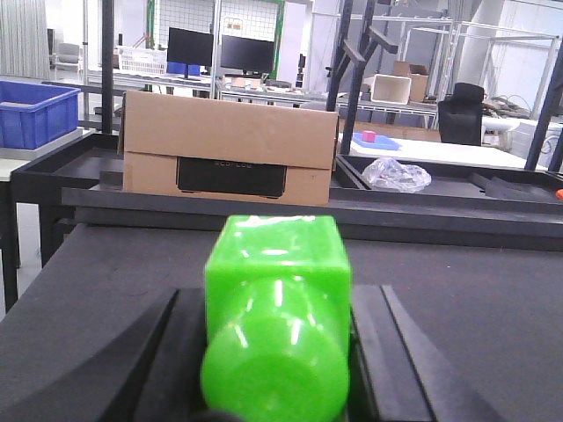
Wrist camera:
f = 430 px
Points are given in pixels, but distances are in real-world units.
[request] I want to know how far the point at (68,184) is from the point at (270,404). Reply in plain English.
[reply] Best guess: 127.3 cm.
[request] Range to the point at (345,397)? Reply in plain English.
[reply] Its depth is about 8.0 cm.
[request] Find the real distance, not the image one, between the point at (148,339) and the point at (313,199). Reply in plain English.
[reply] It comes to 90.8 cm.
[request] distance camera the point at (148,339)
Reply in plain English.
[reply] The point at (148,339) sits about 8.6 cm away.
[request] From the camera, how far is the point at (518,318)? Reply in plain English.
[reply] That's 76.0 cm.
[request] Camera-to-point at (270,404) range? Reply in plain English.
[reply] The point at (270,404) sits about 7.7 cm away.
